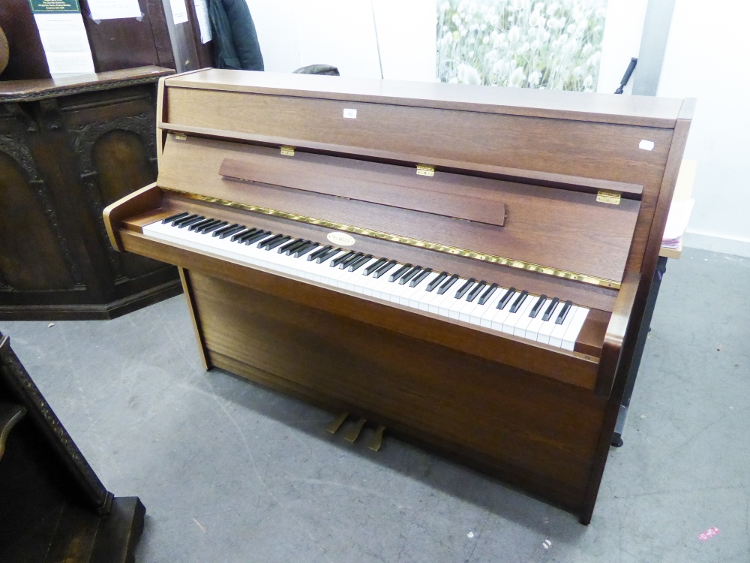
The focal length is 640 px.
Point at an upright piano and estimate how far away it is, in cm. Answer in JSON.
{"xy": [419, 254], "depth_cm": 155.2}
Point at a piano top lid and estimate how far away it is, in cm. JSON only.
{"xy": [443, 94], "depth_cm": 163.8}
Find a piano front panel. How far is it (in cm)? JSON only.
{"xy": [442, 139], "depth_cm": 155.4}
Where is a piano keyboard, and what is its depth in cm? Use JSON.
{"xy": [382, 278], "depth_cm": 150.6}
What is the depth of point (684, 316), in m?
2.45
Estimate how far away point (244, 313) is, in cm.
203.1
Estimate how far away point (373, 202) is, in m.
1.61
